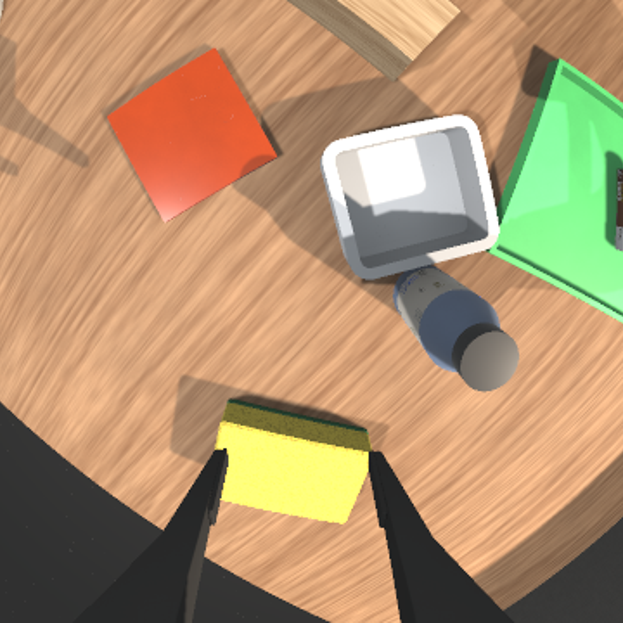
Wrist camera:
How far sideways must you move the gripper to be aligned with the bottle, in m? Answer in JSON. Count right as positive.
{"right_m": 0.076}
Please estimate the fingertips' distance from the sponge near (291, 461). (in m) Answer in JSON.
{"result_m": 0.163}
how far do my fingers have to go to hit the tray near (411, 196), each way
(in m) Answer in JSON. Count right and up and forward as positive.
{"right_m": 0.075, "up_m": 0.079, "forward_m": 0.169}
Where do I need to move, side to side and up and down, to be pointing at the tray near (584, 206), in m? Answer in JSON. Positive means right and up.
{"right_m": 0.218, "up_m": 0.081}
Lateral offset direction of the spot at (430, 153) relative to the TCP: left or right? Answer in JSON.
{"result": "right"}
